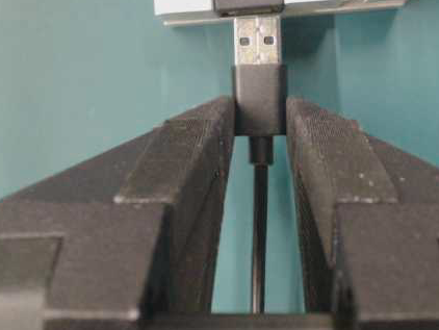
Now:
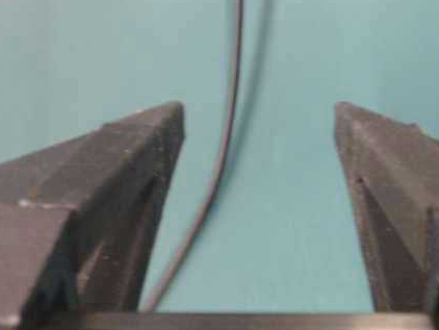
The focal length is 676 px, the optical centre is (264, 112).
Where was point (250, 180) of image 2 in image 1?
out of view
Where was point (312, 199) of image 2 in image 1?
out of view
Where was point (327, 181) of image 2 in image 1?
out of view
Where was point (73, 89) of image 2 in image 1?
out of view
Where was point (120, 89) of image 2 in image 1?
out of view
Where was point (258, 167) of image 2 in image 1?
out of view
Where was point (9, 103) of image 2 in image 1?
out of view
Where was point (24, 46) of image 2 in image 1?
out of view
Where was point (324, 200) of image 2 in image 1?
out of view
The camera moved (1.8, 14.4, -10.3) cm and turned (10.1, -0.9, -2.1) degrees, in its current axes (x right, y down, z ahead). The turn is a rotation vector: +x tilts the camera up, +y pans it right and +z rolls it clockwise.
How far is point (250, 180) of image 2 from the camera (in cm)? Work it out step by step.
In image 1: out of view, so can't triangulate
Estimated depth ≈ 25.4 cm
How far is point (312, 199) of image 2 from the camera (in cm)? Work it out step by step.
In image 1: out of view, so can't triangulate
Estimated depth ≈ 25.1 cm
